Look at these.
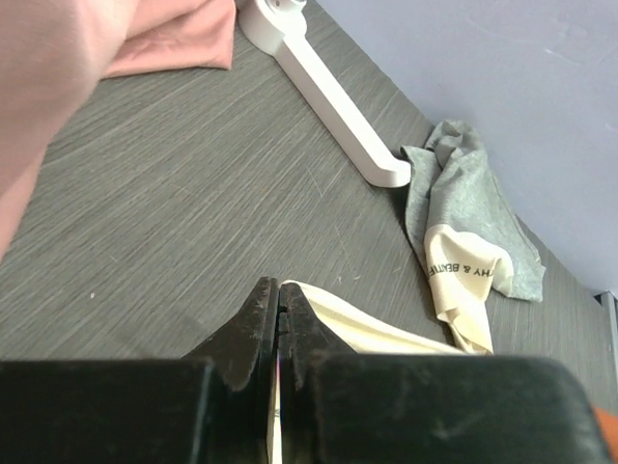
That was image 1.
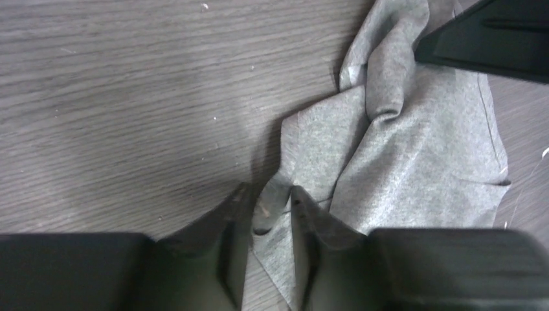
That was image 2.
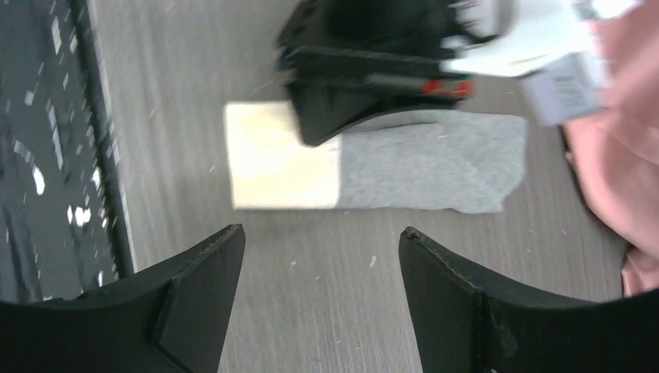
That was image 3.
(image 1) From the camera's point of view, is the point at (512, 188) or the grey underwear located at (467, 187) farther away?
point at (512, 188)

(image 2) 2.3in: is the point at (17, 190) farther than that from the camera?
Yes.

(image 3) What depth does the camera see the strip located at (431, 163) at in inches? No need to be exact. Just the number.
12

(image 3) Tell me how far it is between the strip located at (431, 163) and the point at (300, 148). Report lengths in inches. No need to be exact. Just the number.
5

